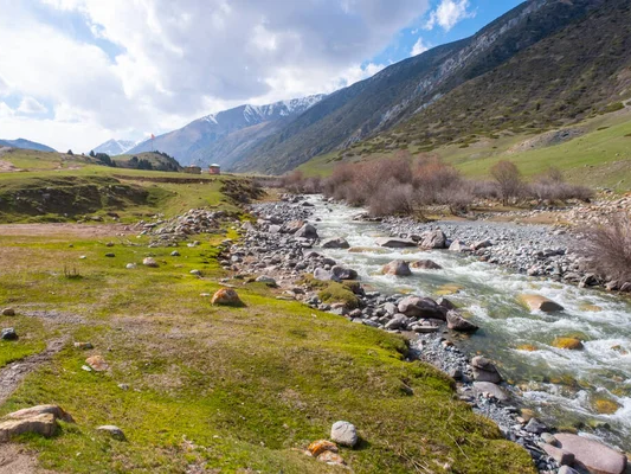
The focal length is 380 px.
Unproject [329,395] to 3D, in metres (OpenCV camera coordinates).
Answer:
(0.39, 4.42, 10.55)

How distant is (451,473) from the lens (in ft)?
26.9

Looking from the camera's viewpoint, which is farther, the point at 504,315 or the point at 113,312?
the point at 504,315

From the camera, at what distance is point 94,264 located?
23.8m

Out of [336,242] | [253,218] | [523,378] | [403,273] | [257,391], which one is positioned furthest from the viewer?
[253,218]

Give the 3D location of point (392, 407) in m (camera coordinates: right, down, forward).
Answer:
(2.06, 4.55, 10.15)

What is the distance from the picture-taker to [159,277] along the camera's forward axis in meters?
21.8

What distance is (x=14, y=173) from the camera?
62.2 m

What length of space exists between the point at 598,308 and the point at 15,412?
24638 millimetres

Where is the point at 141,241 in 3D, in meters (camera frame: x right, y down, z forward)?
(-16.04, 0.39, 34.47)

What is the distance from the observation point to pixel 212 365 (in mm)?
11367

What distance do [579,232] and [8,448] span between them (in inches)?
1446

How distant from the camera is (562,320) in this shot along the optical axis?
1914 cm

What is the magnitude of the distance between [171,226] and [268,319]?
3037 centimetres

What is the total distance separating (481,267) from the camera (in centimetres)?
2964

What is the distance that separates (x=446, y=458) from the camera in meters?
8.62

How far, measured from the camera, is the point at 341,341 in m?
14.4

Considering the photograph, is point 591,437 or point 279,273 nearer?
point 591,437

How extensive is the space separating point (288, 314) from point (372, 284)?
31.0 ft

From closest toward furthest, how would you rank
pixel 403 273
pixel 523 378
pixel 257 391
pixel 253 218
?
pixel 257 391, pixel 523 378, pixel 403 273, pixel 253 218

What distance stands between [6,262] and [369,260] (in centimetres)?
2536

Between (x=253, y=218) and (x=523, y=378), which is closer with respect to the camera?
(x=523, y=378)

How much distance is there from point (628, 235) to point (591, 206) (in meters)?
30.9
